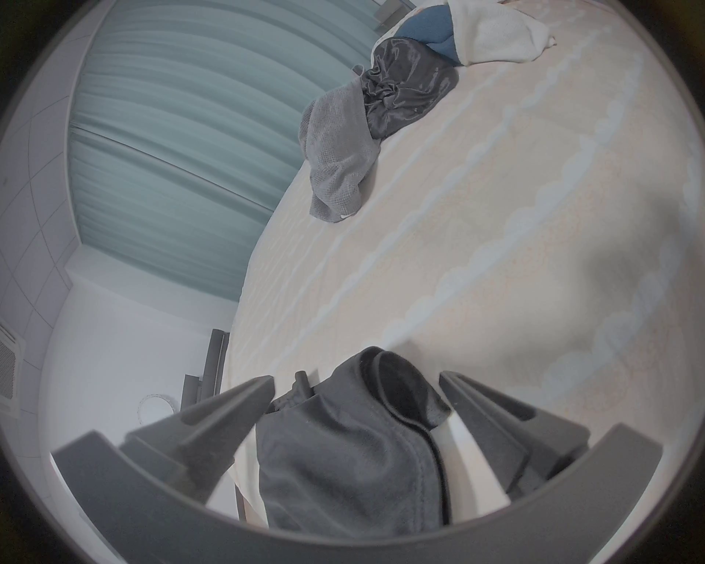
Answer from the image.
depth of the surface at (458,286):
4.3 inches
depth of the surface at (408,223):
6.3 inches
depth of the surface at (438,268):
4.9 inches
depth of the surface at (464,314):
4.0 inches
depth of the surface at (417,326):
4.9 inches
depth of the surface at (214,186):
47.8 inches
camera-to-surface at (451,434) distance:
3.2 inches
